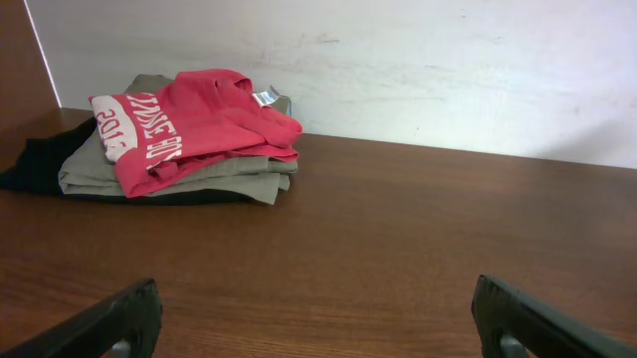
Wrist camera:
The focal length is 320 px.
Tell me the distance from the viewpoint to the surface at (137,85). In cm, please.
58
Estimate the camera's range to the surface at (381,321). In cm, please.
28
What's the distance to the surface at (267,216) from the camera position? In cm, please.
40
